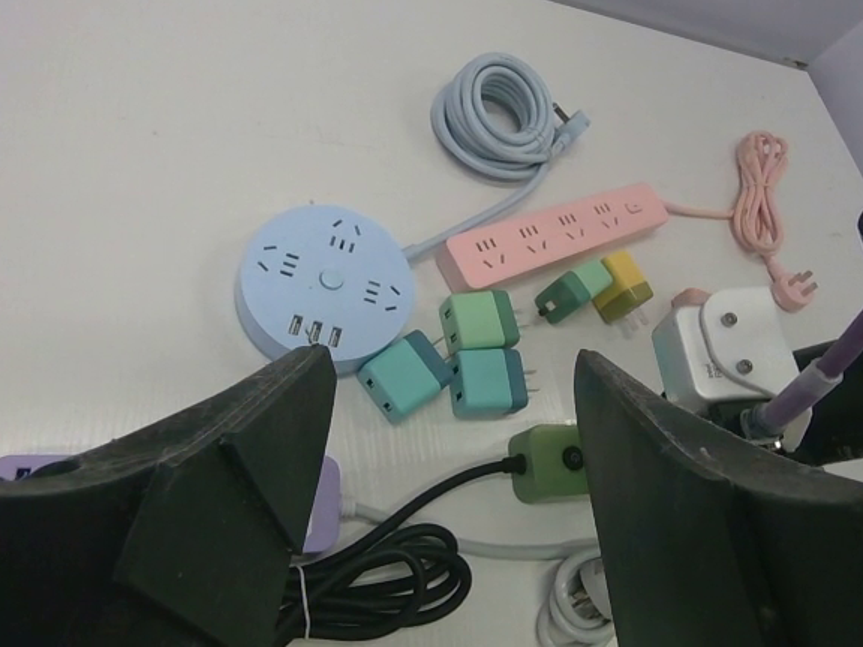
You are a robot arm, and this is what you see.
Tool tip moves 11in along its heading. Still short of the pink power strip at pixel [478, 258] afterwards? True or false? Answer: False.
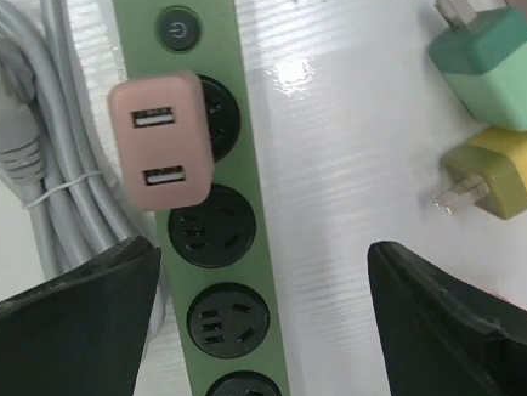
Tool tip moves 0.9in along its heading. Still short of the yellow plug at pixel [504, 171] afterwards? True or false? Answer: True.
